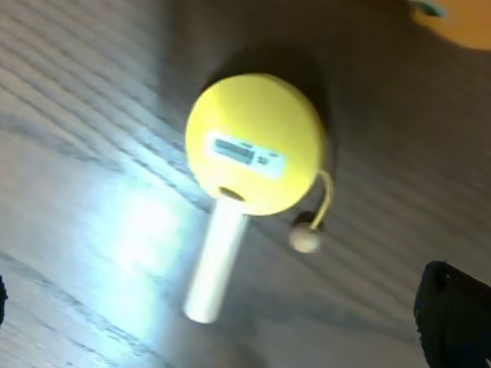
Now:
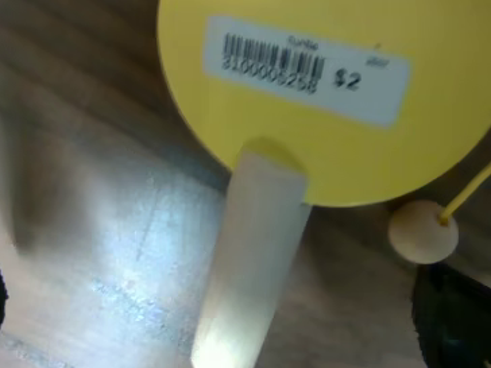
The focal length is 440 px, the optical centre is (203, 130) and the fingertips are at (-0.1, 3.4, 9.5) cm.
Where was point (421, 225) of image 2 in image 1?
[302, 233]
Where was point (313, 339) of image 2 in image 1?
[251, 304]
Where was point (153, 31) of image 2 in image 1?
[184, 134]
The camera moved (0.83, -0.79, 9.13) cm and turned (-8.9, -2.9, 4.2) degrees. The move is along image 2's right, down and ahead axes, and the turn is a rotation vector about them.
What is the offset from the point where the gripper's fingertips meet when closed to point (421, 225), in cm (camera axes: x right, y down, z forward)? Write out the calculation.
Same point in image 1: (302, 233)
Lens distortion: small
Without the rotation = (302, 233) rotated by (8.9, 2.9, -4.2) degrees = (328, 156)
Disparity in x = 328 - 421 = -93 px
Pixels from centre = 328 - 203 = 125 px
Depth = (focal length × move right - pixels from centre × move ahead) / disparity = (440 × 0.83 - 125 × 9.13) / (-93) = (365.2 - 1141.25) / (-93) = -776.05 / (-93) = 8.3 cm
Right of the camera = (x - centre x) × depth / focal length = (421 - 203) × 8.3 / 440 = 4.1 cm
Down from the camera = (y - centre y) × depth / focal length = (225 - 130) × 8.3 / 440 = 1.8 cm
Offset = (right, down, depth) - fingertips = (4.1, 1.8, 8.3) - (-0.1, 3.4, 9.5) = (4.2, -1.6, -1.2) cm
Would closing now pinch that exact spot? no
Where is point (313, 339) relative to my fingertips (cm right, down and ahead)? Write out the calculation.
Same point in image 1: (251, 304)
Lens distortion: small
Without the rotation = (251, 304) rotated by (8.9, 2.9, -4.2) degrees = (281, 225)
Disparity in y = 225 - 339 = -114 px
Pixels from centre = 225 - 130 = 95 px
Depth = (focal length × move down - pixels from centre × move ahead) / disparity = (440 × (-0.79) - 95 × 9.13) / (-114) = (-347.6 - 867.35) / (-114) = -1214.95 / (-114) = 10.7 cm
Right of the camera = (x - centre x) × depth / focal length = (313 - 203) × 10.7 / 440 = 2.7 cm
Down from the camera = (y - centre y) × depth / focal length = (339 - 130) × 10.7 / 440 = 5.1 cm
Offset = (right, down, depth) - fingertips = (2.7, 5.1, 10.7) - (-0.1, 3.4, 9.5) = (2.8, 1.7, 1.2) cm
Would closing now pinch that exact spot? no
